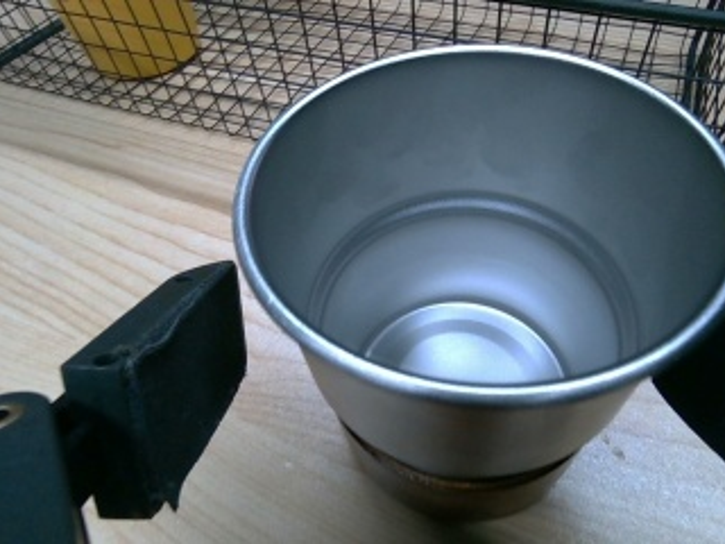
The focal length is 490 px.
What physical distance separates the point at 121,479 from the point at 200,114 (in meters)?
0.21

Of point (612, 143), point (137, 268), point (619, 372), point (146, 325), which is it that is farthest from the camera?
point (137, 268)

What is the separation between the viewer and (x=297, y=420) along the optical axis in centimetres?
14.5

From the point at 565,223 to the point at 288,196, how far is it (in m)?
0.06

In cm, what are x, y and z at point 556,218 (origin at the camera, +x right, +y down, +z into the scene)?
(4.6, -1.3, 11.4)

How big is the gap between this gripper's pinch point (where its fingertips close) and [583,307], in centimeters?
3.6

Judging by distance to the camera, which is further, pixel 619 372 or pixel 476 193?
pixel 476 193

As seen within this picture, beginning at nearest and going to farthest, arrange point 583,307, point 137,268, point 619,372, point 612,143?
1. point 619,372
2. point 612,143
3. point 583,307
4. point 137,268

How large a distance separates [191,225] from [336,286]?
0.10 metres

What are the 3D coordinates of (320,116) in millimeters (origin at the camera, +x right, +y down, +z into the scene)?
(-8, -30, 97)

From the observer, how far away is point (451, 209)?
12.4cm

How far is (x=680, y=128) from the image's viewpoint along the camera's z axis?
8.0cm

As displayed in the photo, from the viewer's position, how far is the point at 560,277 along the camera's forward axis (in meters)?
0.12

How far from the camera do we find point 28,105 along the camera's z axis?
271 millimetres

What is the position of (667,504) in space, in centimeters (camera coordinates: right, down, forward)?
(7.7, 5.9, 11.7)

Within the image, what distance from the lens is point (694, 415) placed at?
7.4cm

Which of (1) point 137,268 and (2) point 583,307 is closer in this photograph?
(2) point 583,307

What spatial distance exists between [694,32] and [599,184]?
217mm

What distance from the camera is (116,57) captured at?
0.26m

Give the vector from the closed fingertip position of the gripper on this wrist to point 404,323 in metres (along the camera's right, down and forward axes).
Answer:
(-0.006, 0.008, 0.031)

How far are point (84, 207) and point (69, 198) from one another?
0.036ft

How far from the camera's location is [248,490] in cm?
13.5

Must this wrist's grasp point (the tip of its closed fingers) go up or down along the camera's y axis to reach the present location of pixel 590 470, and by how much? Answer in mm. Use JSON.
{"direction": "down", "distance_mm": 46}

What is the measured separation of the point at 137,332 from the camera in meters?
0.07

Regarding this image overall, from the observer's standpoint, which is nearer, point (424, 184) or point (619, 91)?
point (619, 91)

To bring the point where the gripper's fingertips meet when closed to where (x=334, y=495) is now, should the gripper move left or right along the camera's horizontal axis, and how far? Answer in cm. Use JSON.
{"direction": "left", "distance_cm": 2.6}

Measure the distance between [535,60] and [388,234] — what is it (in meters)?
0.05
